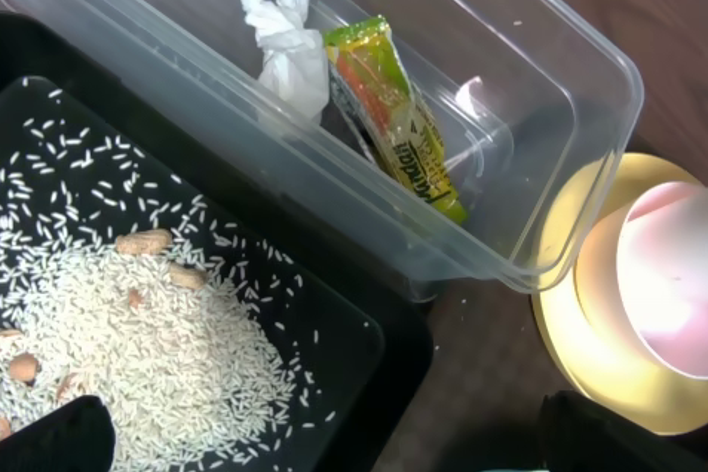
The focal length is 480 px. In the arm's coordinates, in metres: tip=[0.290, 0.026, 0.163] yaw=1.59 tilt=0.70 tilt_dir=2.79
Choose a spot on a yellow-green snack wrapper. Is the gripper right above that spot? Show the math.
Yellow-green snack wrapper: at (376, 97)
Spot straight below the gripper: (227, 368)
Gap right in the image ≈ 0.076 m
Gap up in the image ≈ 0.153 m
Image right, in the arm's axes = (cos(yaw), sin(yaw)) = (cos(1.59), sin(1.59)) = (-0.019, 1.000)
Image up, in the arm's axes = (-sin(yaw), cos(yaw)) = (-1.000, -0.019)
Move = gap right × image right + gap up × image up = 0.076 × (-0.019, 1.000) + 0.153 × (-1.000, -0.019) = (-0.154, 0.073) m
Goal = tip + move = (0.290, 0.026) + (-0.154, 0.073) = (0.136, 0.099) m
Length of the move = √((-0.154)² + 0.073²) = 0.170 m
Lined up (within 0.02 m)? 0.170 ≥ 0.02, so no
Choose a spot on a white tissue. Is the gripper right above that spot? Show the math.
White tissue: at (294, 76)
Spot straight below the gripper: (227, 368)
Gap right in the image ≈ 0.025 m
Gap up in the image ≈ 0.152 m
Image right, in the arm's axes = (cos(yaw), sin(yaw)) = (cos(1.59), sin(1.59)) = (-0.019, 1.000)
Image up, in the arm's axes = (-sin(yaw), cos(yaw)) = (-1.000, -0.019)
Move = gap right × image right + gap up × image up = 0.025 × (-0.019, 1.000) + 0.152 × (-1.000, -0.019) = (-0.152, 0.022) m
Goal = tip + move = (0.290, 0.026) + (-0.152, 0.022) = (0.138, 0.048) m
Length of the move = √((-0.152)² + 0.022²) = 0.154 m
Lined up (within 0.02 m)? 0.154 ≥ 0.02, so no
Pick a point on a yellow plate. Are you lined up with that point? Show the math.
Yellow plate: at (670, 402)
Spot straight below the gripper: (227, 368)
Gap right in the image ≈ 0.287 m
Gap up in the image ≈ -0.025 m
Image right, in the arm's axes = (cos(yaw), sin(yaw)) = (cos(1.59), sin(1.59)) = (-0.019, 1.000)
Image up, in the arm's axes = (-sin(yaw), cos(yaw)) = (-1.000, -0.019)
Move = gap right × image right + gap up × image up = 0.287 × (-0.019, 1.000) + (-0.025) × (-1.000, -0.019) = (0.020, 0.287) m
Goal = tip + move = (0.290, 0.026) + (0.020, 0.287) = (0.310, 0.313) m
Length of the move = √(0.020² + 0.287²) = 0.288 m
Lined up (within 0.02 m)? 0.288 ≥ 0.02, so no
